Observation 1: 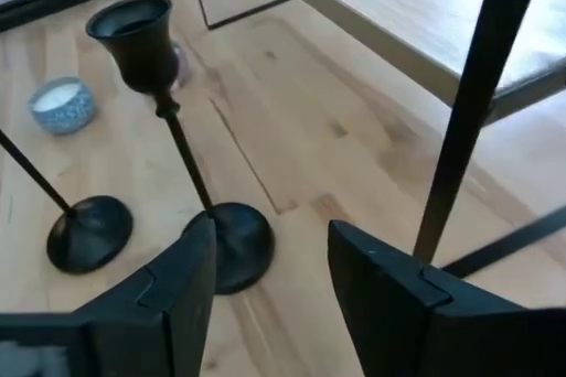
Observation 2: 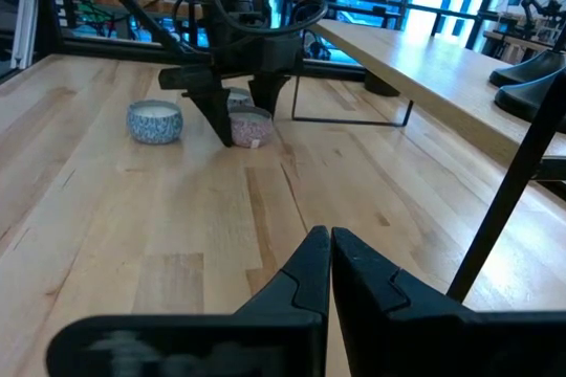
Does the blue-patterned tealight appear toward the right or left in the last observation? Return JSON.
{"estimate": "left"}
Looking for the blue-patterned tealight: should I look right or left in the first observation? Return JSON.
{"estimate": "left"}
